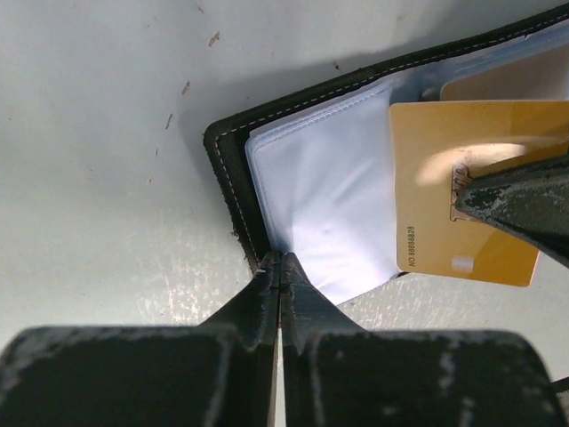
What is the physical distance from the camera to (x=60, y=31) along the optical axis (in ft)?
0.305

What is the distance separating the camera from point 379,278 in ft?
0.571

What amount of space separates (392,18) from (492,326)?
0.719 feet

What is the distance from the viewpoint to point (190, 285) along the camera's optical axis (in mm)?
149

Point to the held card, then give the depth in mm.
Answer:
[426,151], 137 mm

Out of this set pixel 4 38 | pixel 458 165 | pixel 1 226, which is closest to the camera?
pixel 4 38

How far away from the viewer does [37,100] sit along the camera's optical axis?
0.099m

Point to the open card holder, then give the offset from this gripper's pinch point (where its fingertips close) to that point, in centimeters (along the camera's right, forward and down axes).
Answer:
(226, 173), offset (-1.8, -2.4, -3.2)

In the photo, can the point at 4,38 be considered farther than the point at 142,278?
No

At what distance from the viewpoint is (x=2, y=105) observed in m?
0.097

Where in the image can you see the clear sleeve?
(324, 178)

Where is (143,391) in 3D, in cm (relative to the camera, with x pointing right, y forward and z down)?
(-1.1, 3.1, 1.5)

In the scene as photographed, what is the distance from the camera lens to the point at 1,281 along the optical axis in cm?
12.3

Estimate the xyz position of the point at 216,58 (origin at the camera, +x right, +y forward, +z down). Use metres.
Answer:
(-0.019, 0.108, -0.044)

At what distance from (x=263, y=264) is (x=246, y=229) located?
0.015 meters

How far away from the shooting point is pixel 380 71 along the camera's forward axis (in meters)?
0.124

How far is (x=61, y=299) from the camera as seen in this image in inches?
5.25

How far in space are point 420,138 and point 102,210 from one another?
11.0 cm

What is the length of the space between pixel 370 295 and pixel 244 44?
0.133 metres

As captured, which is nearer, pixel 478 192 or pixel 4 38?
pixel 4 38
